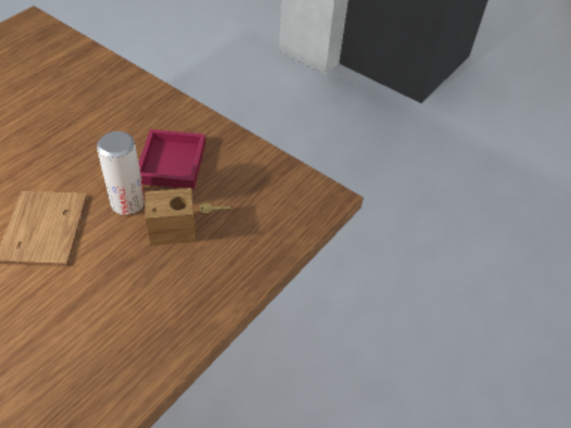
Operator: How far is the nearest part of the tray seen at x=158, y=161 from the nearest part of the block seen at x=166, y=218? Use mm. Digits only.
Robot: 55
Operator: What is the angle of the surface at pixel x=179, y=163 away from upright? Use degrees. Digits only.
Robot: 90
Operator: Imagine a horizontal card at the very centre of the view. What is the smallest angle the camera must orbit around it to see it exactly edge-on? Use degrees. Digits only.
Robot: 50
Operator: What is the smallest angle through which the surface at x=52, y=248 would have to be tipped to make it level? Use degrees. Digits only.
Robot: 0
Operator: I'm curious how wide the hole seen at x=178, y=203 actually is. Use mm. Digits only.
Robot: 26
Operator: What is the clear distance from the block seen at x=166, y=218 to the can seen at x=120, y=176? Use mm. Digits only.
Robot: 23
